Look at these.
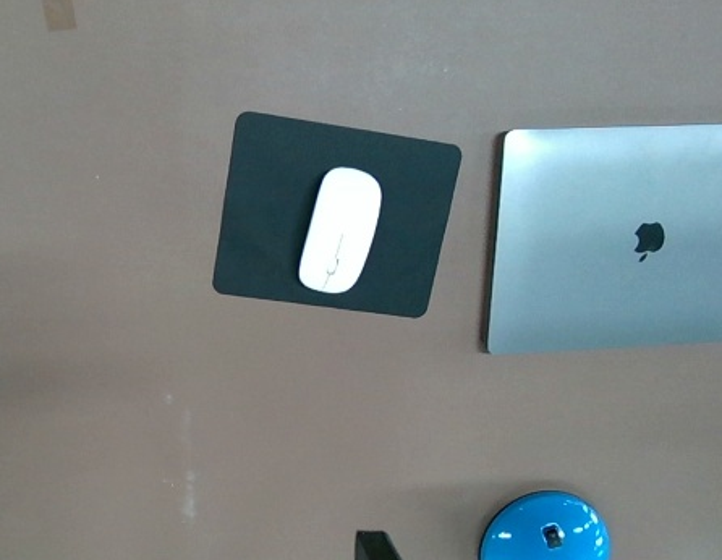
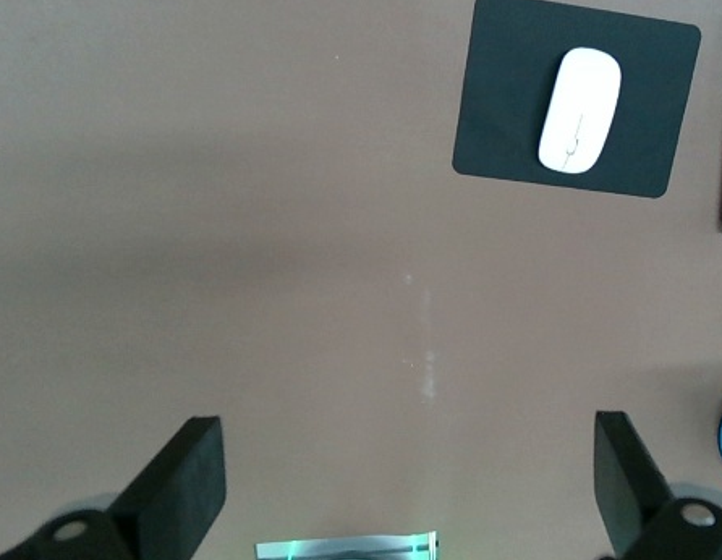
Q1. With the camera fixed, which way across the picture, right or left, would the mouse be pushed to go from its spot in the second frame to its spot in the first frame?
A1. left

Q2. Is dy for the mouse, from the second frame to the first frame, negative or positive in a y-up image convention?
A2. negative

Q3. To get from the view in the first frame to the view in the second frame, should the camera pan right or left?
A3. left

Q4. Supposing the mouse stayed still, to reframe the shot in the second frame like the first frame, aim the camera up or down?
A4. up

